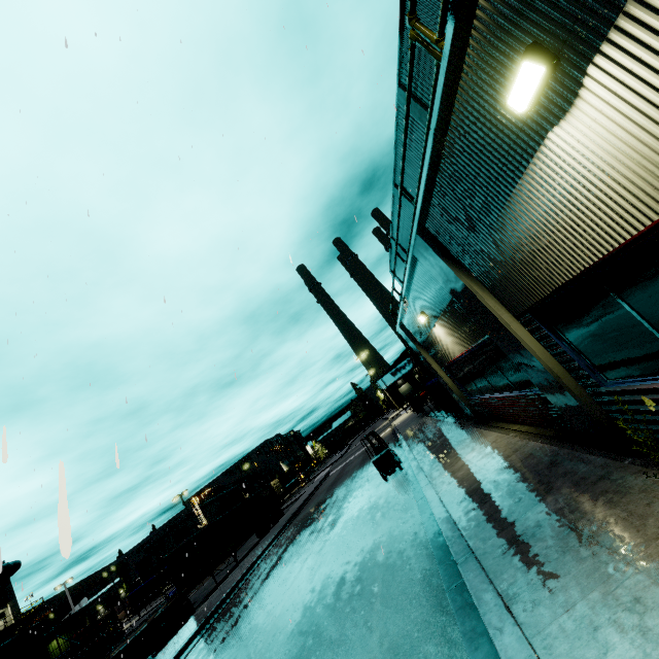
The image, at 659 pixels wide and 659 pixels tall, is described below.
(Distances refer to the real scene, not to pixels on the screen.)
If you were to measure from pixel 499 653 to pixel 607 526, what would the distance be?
190 cm

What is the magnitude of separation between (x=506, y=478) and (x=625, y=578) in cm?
380

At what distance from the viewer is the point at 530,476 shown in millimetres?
6191

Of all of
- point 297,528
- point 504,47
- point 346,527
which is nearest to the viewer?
point 504,47

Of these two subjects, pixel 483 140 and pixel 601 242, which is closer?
pixel 601 242

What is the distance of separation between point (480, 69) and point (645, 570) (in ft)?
16.8

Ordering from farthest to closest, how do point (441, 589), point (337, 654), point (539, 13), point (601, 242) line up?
point (337, 654) → point (441, 589) → point (601, 242) → point (539, 13)

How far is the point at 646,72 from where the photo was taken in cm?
227

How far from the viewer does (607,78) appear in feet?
8.13

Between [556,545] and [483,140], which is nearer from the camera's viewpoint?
[483,140]

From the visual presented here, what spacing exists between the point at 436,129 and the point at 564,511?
545cm

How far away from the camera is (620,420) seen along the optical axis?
4.34 meters

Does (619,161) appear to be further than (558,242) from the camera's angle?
No

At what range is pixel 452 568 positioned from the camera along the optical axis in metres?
5.63

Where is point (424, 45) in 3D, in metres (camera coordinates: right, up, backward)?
(1.14, 3.40, -3.95)

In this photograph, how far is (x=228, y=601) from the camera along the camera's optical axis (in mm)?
15727

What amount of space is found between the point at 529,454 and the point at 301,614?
7049 mm

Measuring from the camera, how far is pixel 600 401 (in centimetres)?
529

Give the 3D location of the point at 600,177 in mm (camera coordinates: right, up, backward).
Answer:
(2465, 1380, -2994)

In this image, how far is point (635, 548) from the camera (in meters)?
3.38

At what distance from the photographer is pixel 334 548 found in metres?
11.9

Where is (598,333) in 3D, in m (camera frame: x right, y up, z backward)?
(3.69, -0.05, -4.51)

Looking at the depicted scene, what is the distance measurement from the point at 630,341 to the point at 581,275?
3.65 ft
